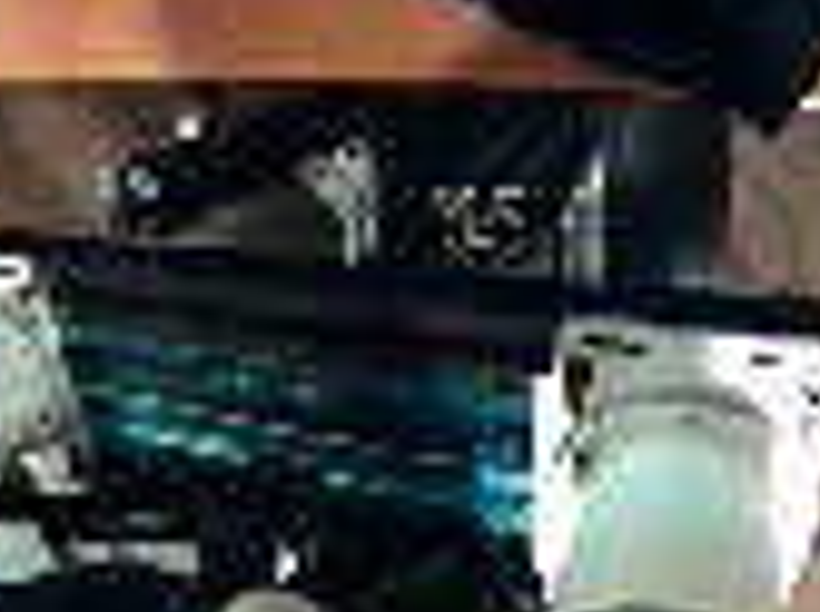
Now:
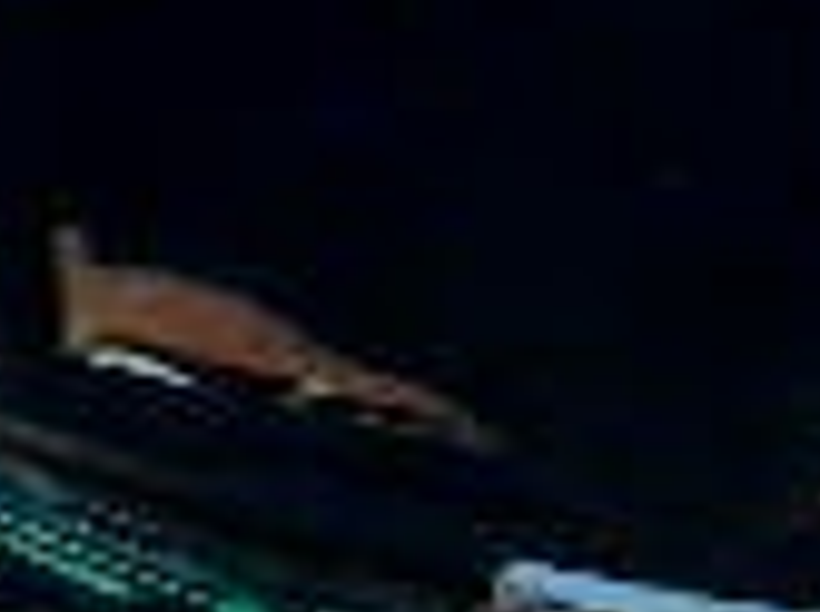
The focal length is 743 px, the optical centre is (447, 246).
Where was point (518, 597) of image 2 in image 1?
[571, 343]
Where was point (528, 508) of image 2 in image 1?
[575, 296]
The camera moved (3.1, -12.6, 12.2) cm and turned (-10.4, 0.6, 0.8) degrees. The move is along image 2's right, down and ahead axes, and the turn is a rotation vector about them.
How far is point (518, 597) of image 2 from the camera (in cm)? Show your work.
In image 1: (571, 343)
Lens distortion: too large to triangulate
Estimated depth ≈ 21.7 cm
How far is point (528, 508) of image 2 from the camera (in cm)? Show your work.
In image 1: (575, 296)
Lens distortion: too large to triangulate
Estimated depth ≈ 23.2 cm
